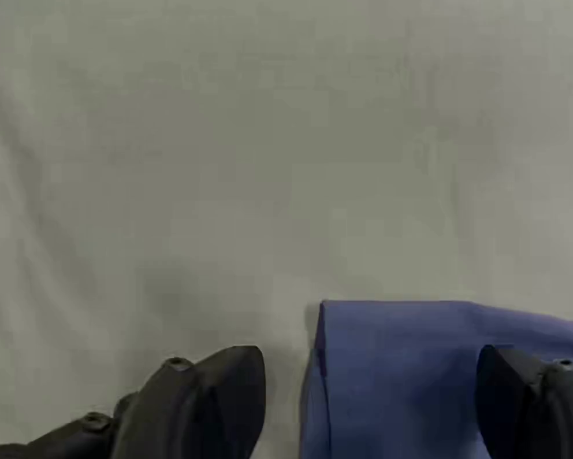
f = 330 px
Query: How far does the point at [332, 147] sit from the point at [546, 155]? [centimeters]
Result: approx. 12 cm
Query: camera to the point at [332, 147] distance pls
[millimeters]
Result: approx. 144 mm
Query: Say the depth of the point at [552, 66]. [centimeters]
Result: approx. 17 cm
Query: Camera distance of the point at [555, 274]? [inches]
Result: approx. 4 in
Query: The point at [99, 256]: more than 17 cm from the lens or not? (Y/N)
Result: N
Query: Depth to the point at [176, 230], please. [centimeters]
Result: approx. 13 cm
